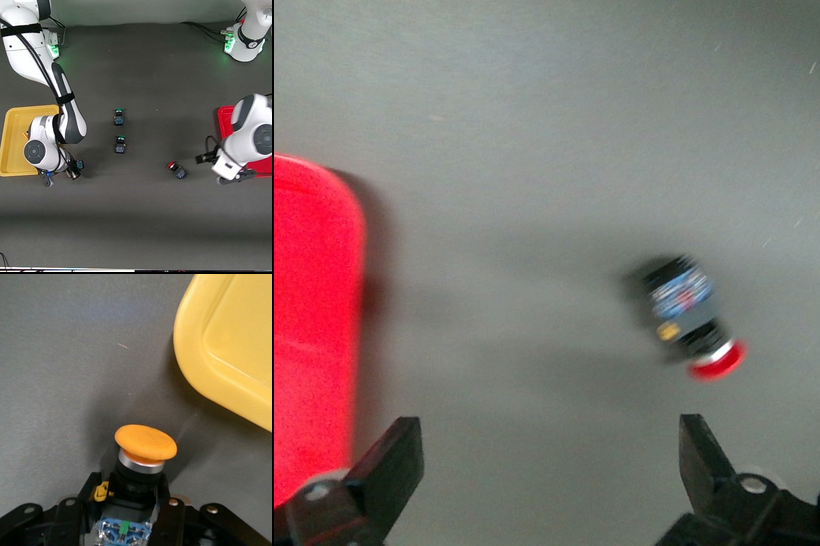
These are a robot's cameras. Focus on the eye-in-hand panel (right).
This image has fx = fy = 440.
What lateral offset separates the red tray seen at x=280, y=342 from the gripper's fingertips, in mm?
It comes to 186 mm to the left.
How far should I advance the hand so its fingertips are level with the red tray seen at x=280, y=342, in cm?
12 cm or so.
